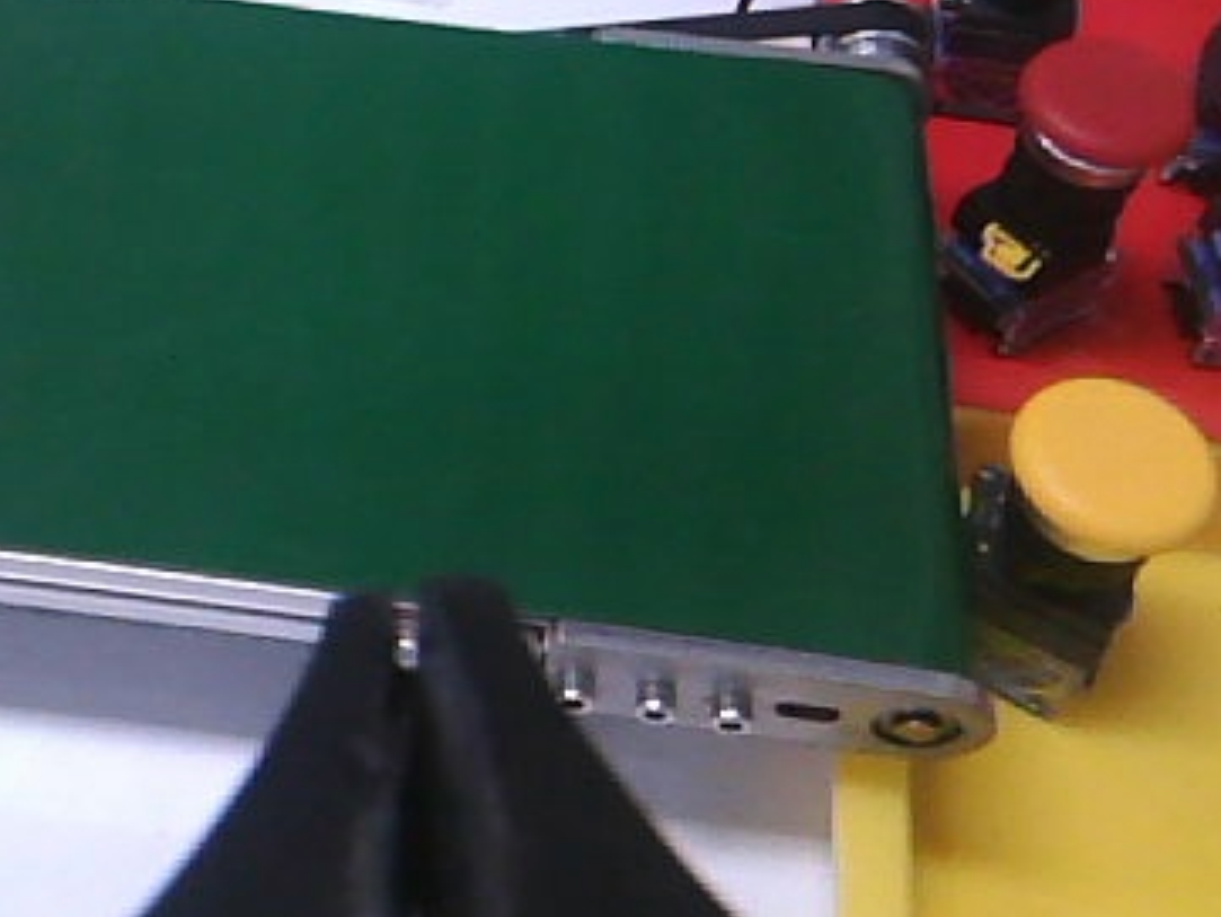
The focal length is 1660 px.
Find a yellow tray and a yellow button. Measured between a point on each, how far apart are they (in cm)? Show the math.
Yellow tray: at (1121, 908), depth ≈ 34.0 cm
Yellow button: at (1114, 468), depth ≈ 31.4 cm
Gap in the image plane ≈ 9.3 cm
Depth gap = 34.0 − 31.4 = 2.6 cm
Straight-line distance = √(gap in the image plane² + depth gap²) = √(9.3² + 2.6²) = 9.7 cm
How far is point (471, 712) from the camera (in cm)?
9.3
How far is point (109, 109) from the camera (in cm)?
37.0
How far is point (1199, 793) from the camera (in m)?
0.355
